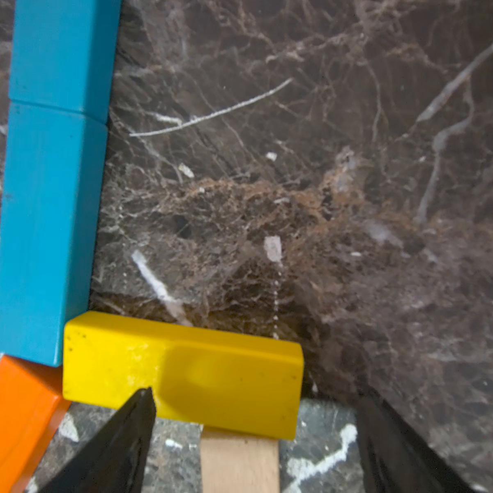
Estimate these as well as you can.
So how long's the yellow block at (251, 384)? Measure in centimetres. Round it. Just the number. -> 9
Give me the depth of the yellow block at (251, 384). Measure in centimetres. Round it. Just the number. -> 10
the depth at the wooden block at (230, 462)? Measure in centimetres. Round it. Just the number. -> 10
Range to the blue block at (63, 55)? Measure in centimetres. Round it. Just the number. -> 9
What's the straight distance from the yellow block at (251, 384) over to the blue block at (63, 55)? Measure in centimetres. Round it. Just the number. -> 13
